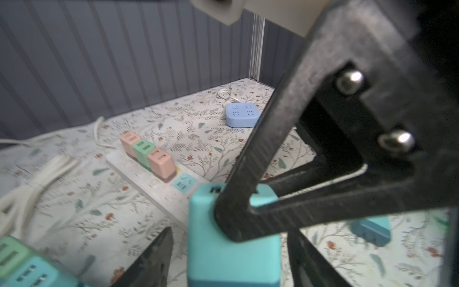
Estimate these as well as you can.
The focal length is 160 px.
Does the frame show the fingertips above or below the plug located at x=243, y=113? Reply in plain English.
In the frame, the fingertips are below the plug located at x=243, y=113.

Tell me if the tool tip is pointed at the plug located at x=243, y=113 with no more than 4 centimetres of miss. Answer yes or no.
No

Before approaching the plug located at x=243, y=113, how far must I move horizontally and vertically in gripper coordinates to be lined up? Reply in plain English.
The sideways and vertical offset from the gripper's axis to the plug located at x=243, y=113 is 4.4 centimetres right and 4.9 centimetres down.

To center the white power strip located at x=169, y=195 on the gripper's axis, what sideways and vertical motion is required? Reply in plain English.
The gripper should go 9.6 centimetres left and 10.3 centimetres down.

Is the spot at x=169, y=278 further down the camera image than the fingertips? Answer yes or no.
Yes.

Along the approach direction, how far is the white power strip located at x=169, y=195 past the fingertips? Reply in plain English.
Approximately 14.1 centimetres.

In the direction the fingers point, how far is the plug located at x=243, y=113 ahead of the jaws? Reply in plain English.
39.8 centimetres forward.

